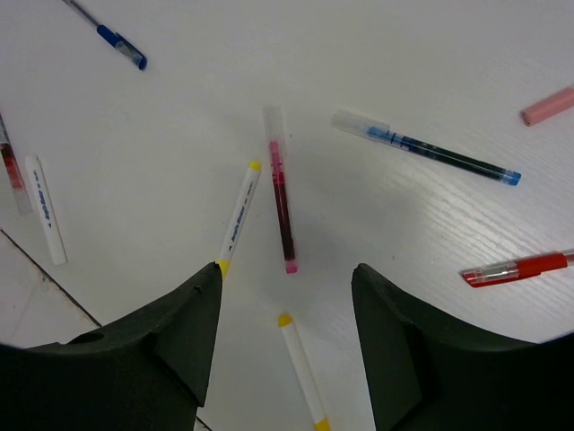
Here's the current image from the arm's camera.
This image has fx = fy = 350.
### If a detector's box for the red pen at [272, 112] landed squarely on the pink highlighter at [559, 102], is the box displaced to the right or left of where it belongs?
right

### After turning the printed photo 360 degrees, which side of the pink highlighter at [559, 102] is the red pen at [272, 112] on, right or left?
left

